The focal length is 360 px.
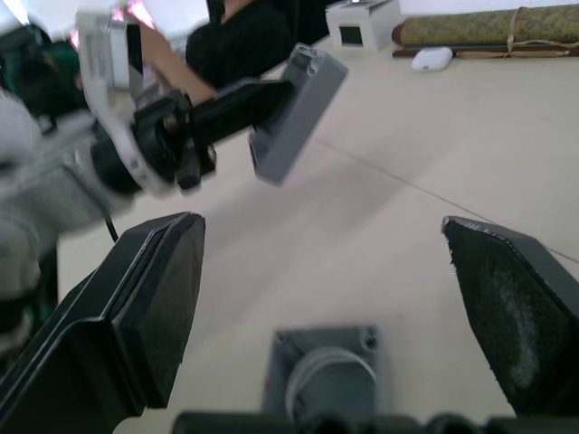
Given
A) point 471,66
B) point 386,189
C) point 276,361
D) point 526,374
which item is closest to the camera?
point 526,374

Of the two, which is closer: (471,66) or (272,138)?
(272,138)

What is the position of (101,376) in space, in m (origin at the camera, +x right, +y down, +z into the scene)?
(-0.032, 0.028, 0.060)

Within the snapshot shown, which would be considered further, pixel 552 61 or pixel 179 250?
pixel 552 61

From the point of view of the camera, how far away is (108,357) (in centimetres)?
6.0

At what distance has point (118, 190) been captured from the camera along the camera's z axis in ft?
0.807

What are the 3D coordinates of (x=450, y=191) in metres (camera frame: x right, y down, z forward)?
(0.151, -0.023, 0.335)

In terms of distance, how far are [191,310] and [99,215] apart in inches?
7.95

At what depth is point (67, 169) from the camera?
228 millimetres

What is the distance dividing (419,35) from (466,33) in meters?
0.076

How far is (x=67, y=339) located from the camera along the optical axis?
5.4 centimetres

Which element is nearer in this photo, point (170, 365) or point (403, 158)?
point (170, 365)

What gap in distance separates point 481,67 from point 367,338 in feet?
1.411

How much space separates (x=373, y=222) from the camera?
341mm

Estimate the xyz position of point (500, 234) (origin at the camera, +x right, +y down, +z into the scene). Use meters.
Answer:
(0.045, 0.004, 0.076)

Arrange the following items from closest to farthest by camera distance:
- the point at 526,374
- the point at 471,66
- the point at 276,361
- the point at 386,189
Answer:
the point at 526,374 < the point at 276,361 < the point at 386,189 < the point at 471,66

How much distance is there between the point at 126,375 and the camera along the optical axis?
0.062m

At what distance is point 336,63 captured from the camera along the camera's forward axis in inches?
8.60

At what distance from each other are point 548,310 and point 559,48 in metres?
0.518

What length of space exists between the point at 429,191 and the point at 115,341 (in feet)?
1.095

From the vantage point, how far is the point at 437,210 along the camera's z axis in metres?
0.324

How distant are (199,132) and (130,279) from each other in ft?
0.637

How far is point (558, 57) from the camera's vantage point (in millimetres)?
431
